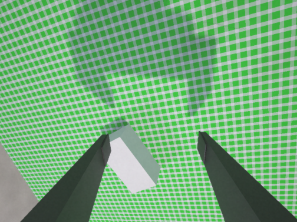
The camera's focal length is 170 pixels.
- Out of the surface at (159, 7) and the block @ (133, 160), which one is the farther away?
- The block @ (133, 160) is further.
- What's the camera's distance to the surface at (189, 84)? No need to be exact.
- 0.17 metres.
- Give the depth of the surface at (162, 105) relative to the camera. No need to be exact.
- It's about 0.18 metres away.
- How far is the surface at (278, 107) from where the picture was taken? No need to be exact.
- Around 0.16 metres.
